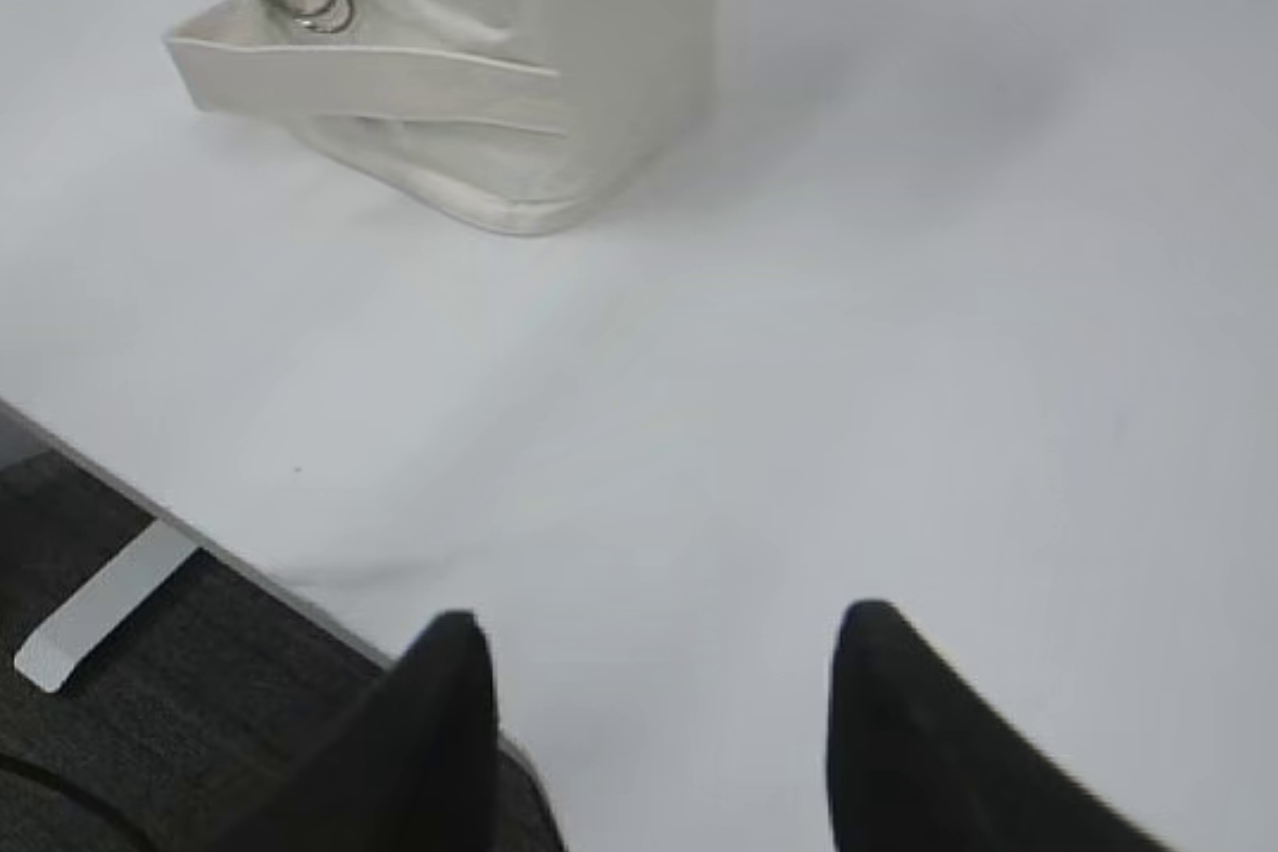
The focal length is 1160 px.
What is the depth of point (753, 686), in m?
0.350
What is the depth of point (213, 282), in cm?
44.7
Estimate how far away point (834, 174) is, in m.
0.469
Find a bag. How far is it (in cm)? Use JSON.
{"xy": [496, 72], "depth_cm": 40.5}
